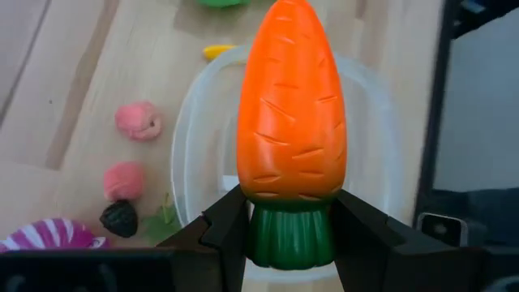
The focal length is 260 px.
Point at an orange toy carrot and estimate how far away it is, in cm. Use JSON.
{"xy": [290, 116], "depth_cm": 7.9}
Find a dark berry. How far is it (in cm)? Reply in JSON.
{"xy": [119, 219], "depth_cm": 18.4}
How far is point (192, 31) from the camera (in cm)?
22.6
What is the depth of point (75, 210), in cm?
19.3
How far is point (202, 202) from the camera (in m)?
0.216
